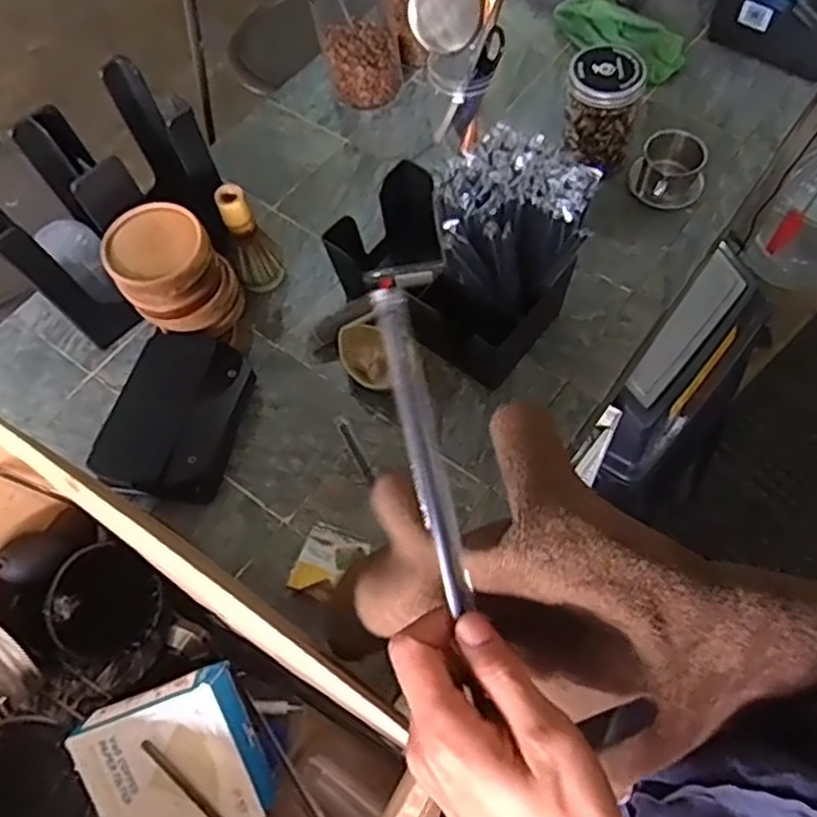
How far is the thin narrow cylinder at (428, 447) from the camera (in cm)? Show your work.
Endpoints: (386, 279), (460, 616)
Actual size ≈ 16.4 cm
Size in pixels = √((460 - 386)² + (616 - 279)²) = 345 px
Focal length ≈ 680 px
Depth = focal length · actual size / size in pixels = 680 · 16.4 / 345 = 32.3 cm
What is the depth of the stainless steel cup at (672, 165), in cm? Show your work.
Endpoints: (667, 129), (667, 211)
Actual size ≈ 10.3 cm
Size in pixels = 211 - 129 = 82 px
Depth = focal length · actual size / size in pixels = 680 · 10.3 / 82 = 85.4 cm
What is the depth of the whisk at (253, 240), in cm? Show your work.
Endpoints: (232, 183), (270, 292)
Actual size ≈ 12.9 cm
Size in pixels = √((270 - 232)² + (292 - 183)²) = 115 px
Depth = focal length · actual size / size in pixels = 680 · 12.9 / 115 = 76.3 cm
